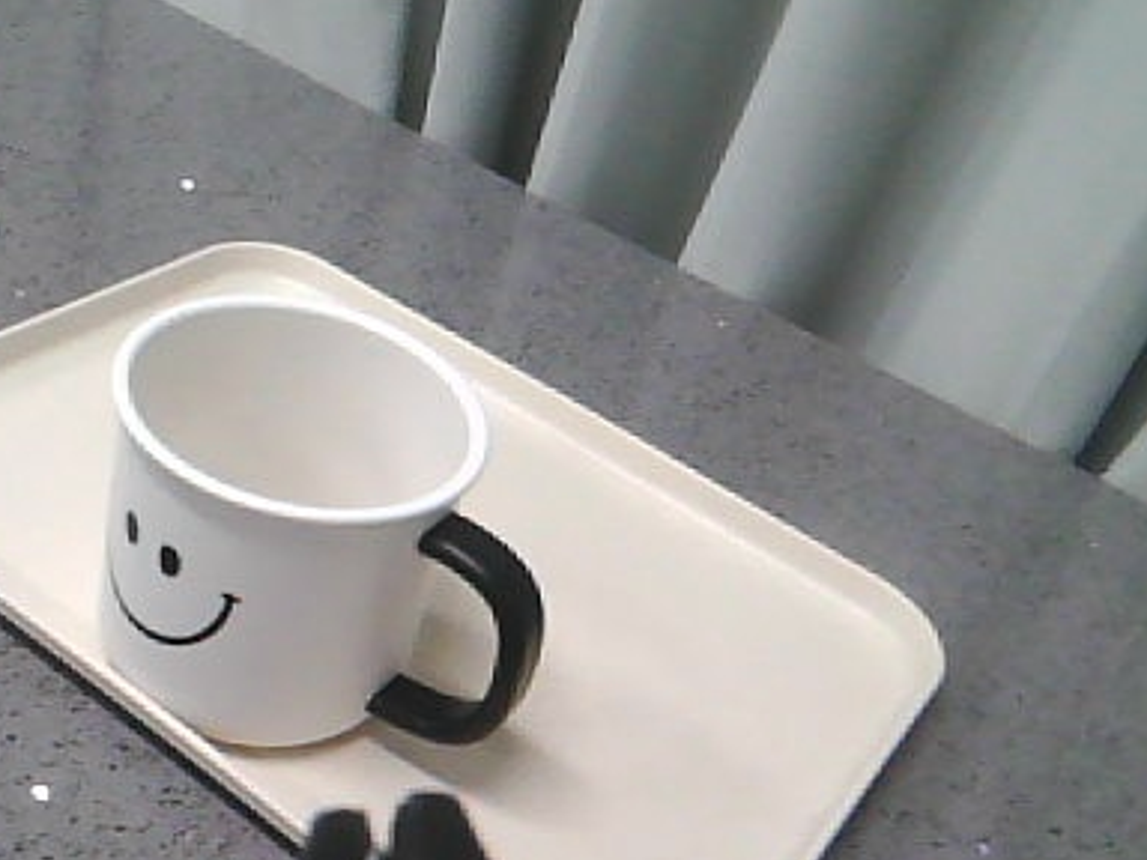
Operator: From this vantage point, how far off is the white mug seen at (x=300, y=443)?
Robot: 0.415m.
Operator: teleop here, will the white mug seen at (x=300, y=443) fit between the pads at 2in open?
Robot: No.
